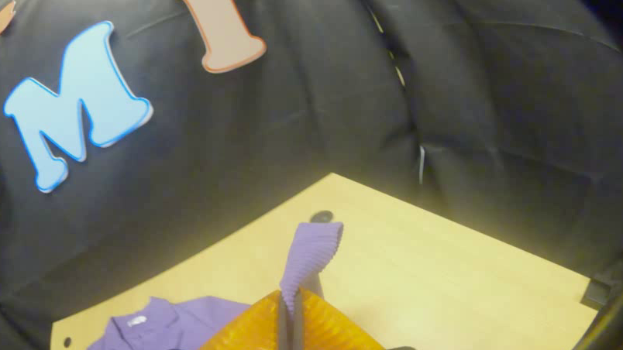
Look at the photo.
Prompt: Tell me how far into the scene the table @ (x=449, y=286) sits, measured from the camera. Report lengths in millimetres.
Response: 278 millimetres, roughly.

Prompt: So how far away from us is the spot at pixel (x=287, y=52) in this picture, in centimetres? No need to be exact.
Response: The camera is 52 centimetres from the spot at pixel (x=287, y=52).

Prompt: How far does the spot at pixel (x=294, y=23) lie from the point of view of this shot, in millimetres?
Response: It's 486 millimetres away.

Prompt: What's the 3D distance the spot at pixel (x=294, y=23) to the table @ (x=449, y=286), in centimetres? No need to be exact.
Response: Best guess: 66 centimetres.

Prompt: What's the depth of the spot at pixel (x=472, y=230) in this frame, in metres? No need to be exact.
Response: About 0.35 metres from the camera.

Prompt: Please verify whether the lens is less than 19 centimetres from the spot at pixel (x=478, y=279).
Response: no

